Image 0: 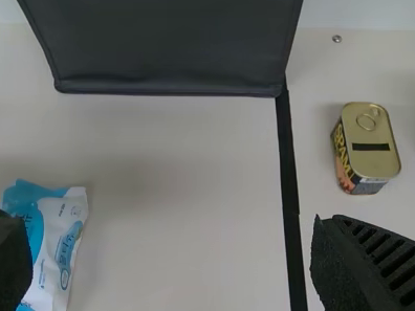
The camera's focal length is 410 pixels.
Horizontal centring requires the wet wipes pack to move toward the right.
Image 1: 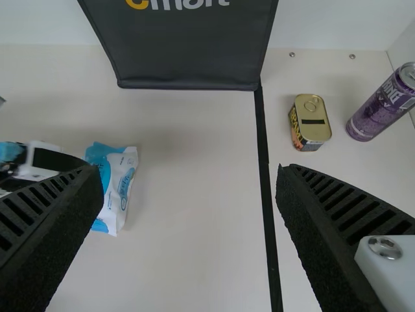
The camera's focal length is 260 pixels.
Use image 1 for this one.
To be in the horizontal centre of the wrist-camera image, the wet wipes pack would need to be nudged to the right.
